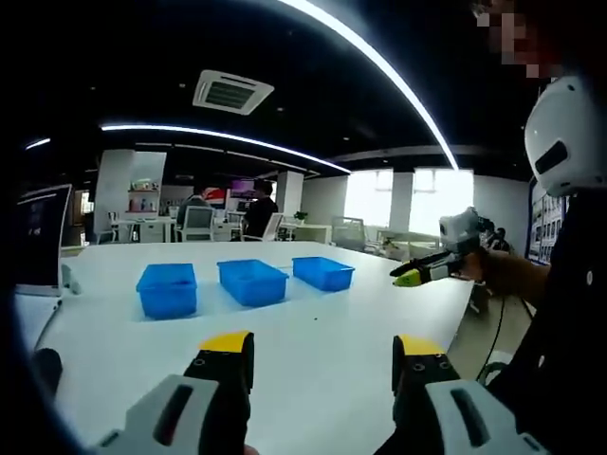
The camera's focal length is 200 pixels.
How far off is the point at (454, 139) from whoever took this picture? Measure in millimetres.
Around 2417 millimetres.
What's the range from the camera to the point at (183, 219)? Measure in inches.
Around 85.4 inches.
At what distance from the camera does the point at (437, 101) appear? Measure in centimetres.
Around 168.4 centimetres.
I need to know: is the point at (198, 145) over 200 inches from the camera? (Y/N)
N.
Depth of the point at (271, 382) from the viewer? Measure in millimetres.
Around 179 millimetres.
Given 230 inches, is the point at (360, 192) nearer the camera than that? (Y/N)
Y.
